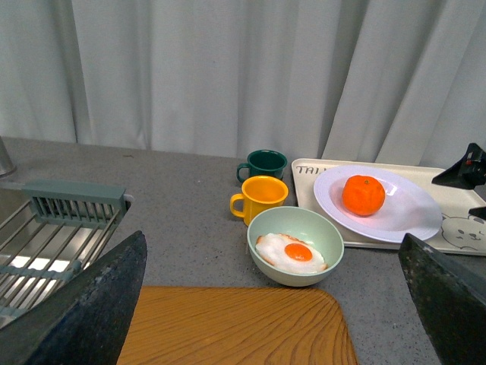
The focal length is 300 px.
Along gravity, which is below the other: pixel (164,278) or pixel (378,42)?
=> pixel (164,278)
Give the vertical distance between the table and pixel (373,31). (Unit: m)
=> 0.294m
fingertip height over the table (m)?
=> 0.271m
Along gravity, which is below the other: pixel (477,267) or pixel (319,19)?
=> pixel (477,267)
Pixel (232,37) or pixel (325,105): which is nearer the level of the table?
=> pixel (325,105)
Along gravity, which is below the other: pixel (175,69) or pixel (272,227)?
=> pixel (272,227)
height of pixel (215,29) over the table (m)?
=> 0.278m
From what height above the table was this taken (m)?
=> 0.344m
